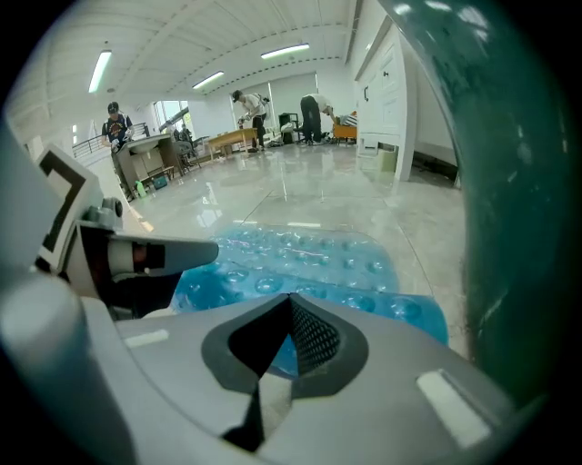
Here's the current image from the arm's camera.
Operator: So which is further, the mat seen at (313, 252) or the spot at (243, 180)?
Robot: The spot at (243, 180)
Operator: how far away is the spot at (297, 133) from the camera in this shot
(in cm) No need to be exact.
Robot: 394cm
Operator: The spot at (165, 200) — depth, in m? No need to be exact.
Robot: 0.75m
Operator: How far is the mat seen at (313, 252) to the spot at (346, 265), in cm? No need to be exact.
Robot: 6cm
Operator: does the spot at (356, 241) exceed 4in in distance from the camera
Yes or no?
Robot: Yes
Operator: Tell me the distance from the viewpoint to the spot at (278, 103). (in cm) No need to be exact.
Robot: 370cm
